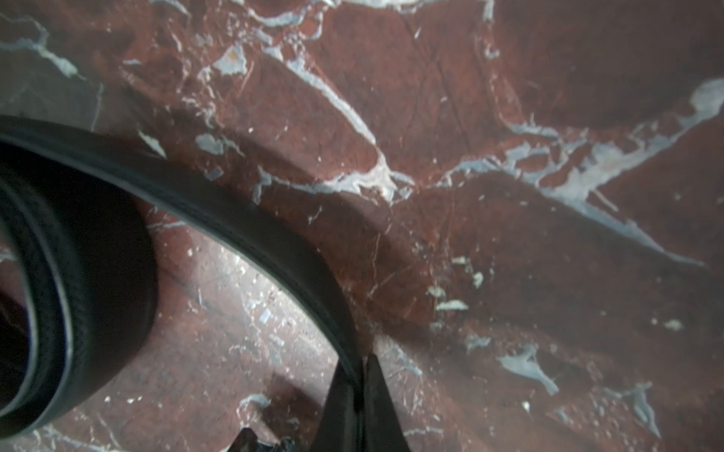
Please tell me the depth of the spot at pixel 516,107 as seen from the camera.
Roughly 3.5 inches
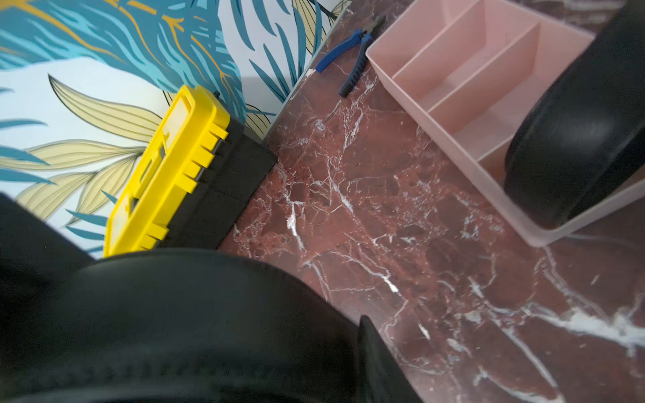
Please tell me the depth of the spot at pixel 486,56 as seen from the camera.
Roughly 11.4 inches
